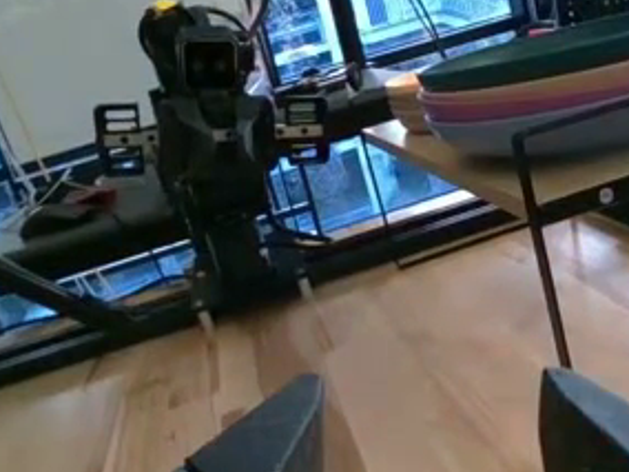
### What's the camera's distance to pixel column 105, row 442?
about 56.1 centimetres

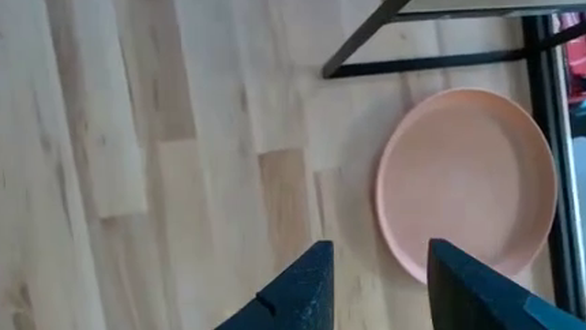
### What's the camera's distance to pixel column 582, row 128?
about 103.2 centimetres

